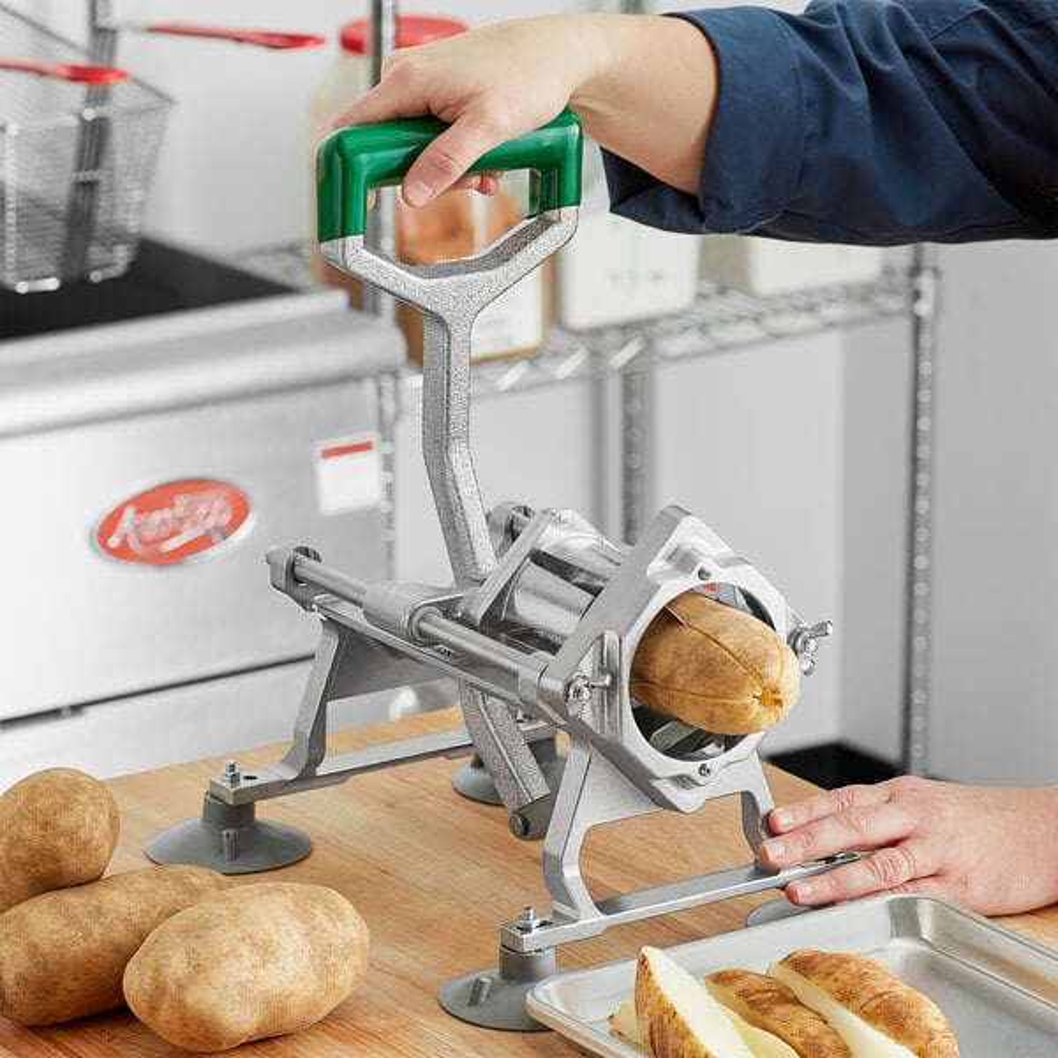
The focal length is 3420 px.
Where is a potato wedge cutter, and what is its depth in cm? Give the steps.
Pixel: (506, 619)
Endpoints: (429, 126), (528, 1021)
Size in pixels = sqrt((528 - 429)^2 + (1021 - 126)^2) = 900 px
Actual size: about 36.6 cm
Distance = focal length * actual size / size in pixels = 3420 * 36.6 / 900 = 139.1 cm
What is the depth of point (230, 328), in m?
2.119
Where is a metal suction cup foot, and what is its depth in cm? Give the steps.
Pixel: (228, 840)
Endpoints: (149, 840), (311, 841)
Size in pixels = sqrt((311 - 149)^2 + (841 - 840)^2) = 162 px
Actual size: about 7.1 cm
Distance = focal length * actual size / size in pixels = 3420 * 7.1 / 162 = 149.9 cm
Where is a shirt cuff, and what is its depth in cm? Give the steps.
Pixel: (734, 134)
Endpoints: (686, 230), (782, 20)
Size in pixels = sqrt((782 - 686)^2 + (230 - 20)^2) = 231 px
Actual size: about 10.9 cm
Distance = focal length * actual size / size in pixels = 3420 * 10.9 / 231 = 161.4 cm
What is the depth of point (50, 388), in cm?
200.1
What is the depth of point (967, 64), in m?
1.692
